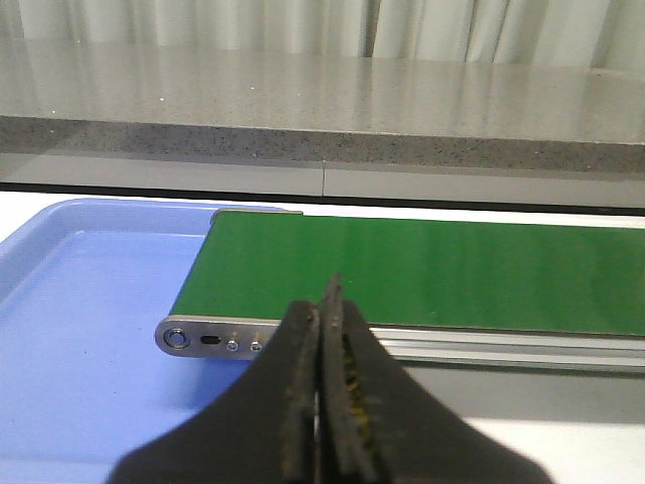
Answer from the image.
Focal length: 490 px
- 3D dist the surface at 373,442 to the surface at 131,236 (inches): 20
- more distant: the surface at 373,442 or the surface at 547,379: surface at 547,379
- depth of the surface at 131,236 (inches): 20
